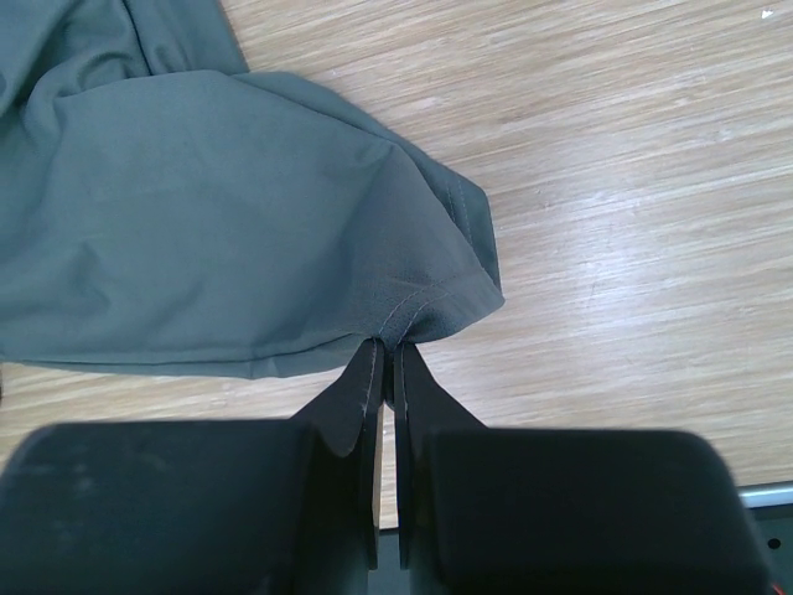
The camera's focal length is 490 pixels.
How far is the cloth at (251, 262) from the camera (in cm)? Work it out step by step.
Real span ≈ 17.4 cm
Edges: (251, 73), (251, 376)
Span in pixels = 376 - 73 = 303 px
Depth = focal length · real span / span in pixels = 490 · 17.4 / 303 = 28.1 cm
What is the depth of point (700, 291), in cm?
25.1
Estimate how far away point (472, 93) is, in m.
0.251
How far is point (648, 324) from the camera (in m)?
0.257
